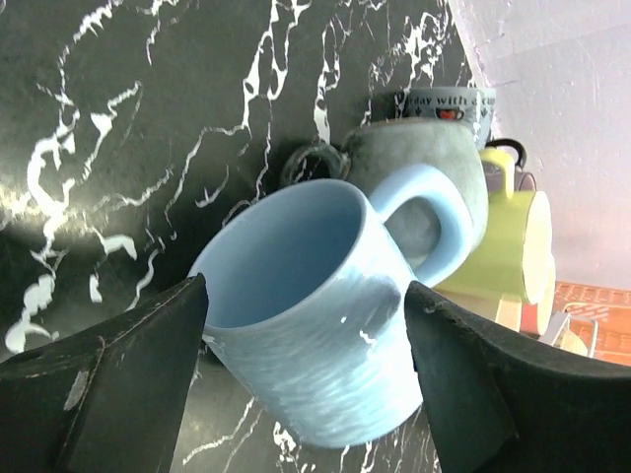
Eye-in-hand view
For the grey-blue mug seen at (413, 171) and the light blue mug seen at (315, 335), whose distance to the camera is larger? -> The grey-blue mug.
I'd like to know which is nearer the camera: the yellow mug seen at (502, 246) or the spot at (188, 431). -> The spot at (188, 431).
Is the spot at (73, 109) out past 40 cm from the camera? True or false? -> False.
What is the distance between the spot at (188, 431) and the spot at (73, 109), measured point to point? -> 16.1 cm.
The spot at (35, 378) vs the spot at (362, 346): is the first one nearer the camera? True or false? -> True.
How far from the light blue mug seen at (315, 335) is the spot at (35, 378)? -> 8.0 cm.
